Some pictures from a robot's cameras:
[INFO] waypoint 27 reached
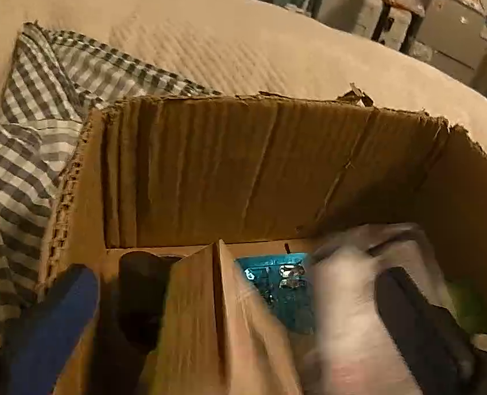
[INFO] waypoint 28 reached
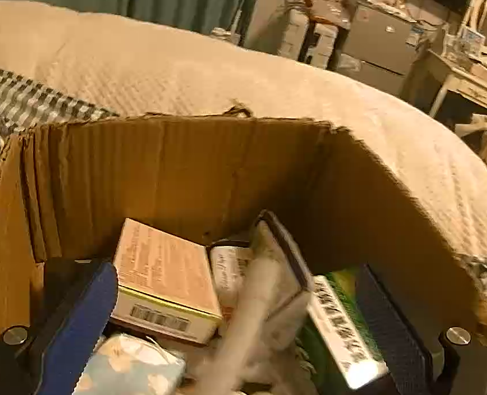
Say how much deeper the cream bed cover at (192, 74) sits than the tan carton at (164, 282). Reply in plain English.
I'd say 0.243 m.
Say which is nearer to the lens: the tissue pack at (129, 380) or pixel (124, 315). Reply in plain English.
Pretty sure it's the tissue pack at (129, 380).
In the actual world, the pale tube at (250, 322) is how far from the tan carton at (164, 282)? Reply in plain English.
Roughly 0.065 m in a straight line.
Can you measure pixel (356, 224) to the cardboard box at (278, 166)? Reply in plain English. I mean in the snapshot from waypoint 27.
0.121 m or so.
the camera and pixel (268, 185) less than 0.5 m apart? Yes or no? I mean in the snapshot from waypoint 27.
Yes
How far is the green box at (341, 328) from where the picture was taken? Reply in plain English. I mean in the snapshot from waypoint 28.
It's 0.230 m away.
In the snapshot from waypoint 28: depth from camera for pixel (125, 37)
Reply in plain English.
It's about 0.565 m away.
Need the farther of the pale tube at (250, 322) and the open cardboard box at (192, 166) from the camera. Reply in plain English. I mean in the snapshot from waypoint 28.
The open cardboard box is farther.
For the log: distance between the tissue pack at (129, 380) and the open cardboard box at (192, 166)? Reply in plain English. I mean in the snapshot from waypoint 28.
approx 0.174 m
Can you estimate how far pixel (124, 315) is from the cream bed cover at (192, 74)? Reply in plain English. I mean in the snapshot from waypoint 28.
Close to 0.368 m.
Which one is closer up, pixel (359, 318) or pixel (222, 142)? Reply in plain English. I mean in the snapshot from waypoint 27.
Closer: pixel (359, 318)
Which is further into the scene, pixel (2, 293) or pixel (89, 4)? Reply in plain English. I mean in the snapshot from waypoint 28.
My answer is pixel (89, 4).
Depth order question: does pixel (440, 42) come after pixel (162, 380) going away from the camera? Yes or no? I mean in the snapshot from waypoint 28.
Yes
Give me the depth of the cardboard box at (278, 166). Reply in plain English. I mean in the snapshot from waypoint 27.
Roughly 0.257 m from the viewpoint.
